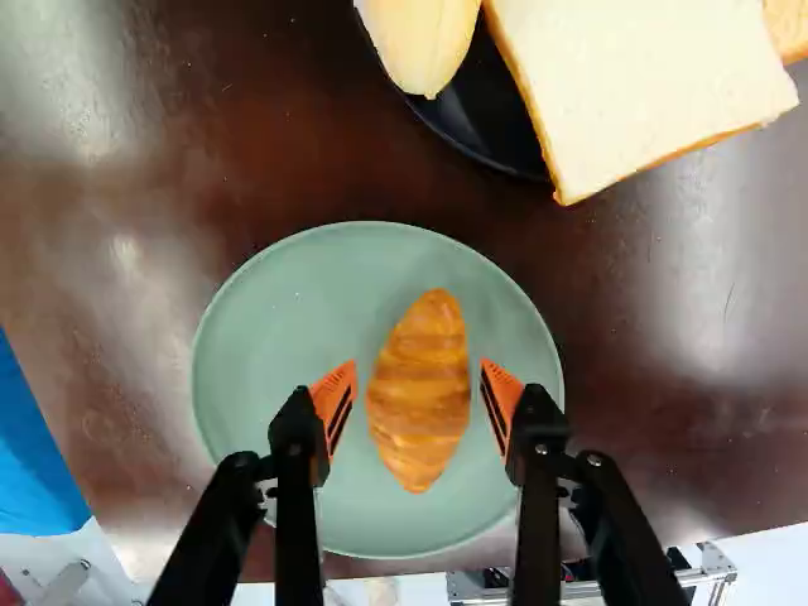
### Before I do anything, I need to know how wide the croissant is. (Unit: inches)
2.4 in.

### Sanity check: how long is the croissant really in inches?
5.1 in.

